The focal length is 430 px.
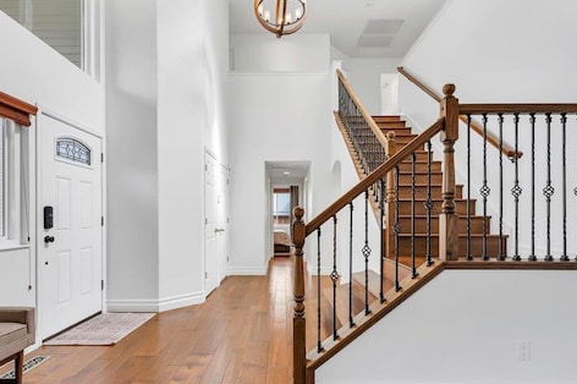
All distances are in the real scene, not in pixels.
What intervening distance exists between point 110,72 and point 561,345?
528 cm

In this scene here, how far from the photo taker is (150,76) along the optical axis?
5357mm

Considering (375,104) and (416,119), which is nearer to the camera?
(416,119)

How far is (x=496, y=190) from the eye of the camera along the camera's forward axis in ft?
14.5

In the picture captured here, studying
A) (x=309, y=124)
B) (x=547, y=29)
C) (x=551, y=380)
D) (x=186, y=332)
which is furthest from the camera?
(x=309, y=124)

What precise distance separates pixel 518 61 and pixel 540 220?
58.3 inches

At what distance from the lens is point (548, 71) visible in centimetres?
361

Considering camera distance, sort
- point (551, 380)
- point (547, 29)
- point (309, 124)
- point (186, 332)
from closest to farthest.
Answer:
point (551, 380) → point (547, 29) → point (186, 332) → point (309, 124)

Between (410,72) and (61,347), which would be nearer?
(61,347)

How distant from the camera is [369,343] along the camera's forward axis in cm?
259

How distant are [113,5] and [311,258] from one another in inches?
243

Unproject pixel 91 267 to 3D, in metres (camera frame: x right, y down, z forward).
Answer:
(-2.24, 0.85, 4.87)

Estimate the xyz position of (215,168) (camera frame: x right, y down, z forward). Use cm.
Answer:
(-117, -38, 701)

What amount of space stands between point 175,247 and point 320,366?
326 cm

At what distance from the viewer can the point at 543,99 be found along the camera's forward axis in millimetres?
3668

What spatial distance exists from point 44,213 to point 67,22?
2.22 metres

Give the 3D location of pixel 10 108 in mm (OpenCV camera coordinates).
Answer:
(-2275, -680, 3586)

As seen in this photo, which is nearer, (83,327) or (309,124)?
(83,327)

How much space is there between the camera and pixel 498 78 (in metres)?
4.47

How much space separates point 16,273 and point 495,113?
12.7 feet

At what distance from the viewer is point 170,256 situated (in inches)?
210

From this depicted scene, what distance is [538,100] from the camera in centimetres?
373

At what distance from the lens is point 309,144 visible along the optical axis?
8722mm
